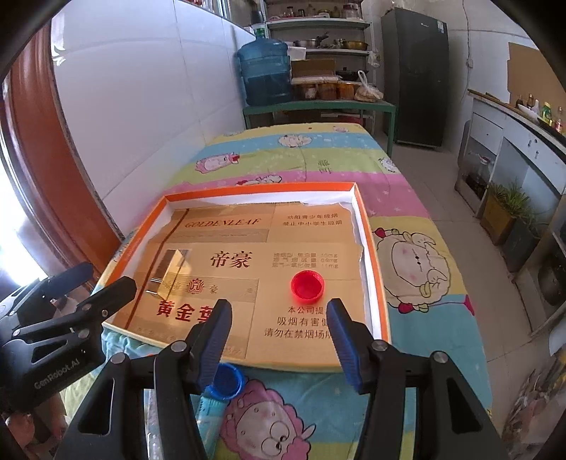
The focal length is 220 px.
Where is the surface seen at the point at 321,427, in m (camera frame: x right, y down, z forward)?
(0.030, 0.134, 0.119)

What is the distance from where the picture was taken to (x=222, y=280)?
0.221 m

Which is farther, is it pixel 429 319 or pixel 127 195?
pixel 127 195

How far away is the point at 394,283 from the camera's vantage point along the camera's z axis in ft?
0.646

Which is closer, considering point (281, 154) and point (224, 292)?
point (224, 292)

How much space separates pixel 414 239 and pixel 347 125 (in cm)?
52.4

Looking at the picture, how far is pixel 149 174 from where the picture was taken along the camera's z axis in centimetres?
39.5

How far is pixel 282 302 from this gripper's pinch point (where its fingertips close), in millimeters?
71

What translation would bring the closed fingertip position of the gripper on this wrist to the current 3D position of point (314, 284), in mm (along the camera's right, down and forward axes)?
(30, -2, 70)

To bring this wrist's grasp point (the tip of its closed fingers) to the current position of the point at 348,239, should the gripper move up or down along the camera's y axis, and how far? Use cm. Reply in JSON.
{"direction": "up", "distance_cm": 4.6}

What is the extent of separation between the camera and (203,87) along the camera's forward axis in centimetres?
56.5

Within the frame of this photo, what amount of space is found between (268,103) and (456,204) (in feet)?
4.305

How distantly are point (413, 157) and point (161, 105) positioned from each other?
192.5 centimetres

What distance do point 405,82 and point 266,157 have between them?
1912 mm

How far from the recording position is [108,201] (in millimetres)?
290

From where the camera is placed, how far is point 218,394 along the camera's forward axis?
0.138 meters

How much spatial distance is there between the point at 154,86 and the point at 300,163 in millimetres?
410

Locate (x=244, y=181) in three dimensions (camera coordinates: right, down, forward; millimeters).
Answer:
(-66, -119, 376)

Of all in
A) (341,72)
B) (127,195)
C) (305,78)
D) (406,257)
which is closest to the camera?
(406,257)

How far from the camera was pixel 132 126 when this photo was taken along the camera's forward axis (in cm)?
31.7

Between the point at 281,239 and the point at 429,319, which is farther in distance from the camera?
the point at 281,239

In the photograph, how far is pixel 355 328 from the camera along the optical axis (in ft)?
0.291

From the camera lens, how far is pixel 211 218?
0.307m

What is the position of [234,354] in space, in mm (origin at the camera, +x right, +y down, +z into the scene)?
(-40, 93, 168)

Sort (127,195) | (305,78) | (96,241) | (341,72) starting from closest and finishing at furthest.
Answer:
(96,241) → (127,195) → (305,78) → (341,72)

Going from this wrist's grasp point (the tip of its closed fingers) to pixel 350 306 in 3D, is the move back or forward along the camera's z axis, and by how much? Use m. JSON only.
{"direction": "forward", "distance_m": 0.058}

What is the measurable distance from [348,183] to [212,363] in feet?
0.868
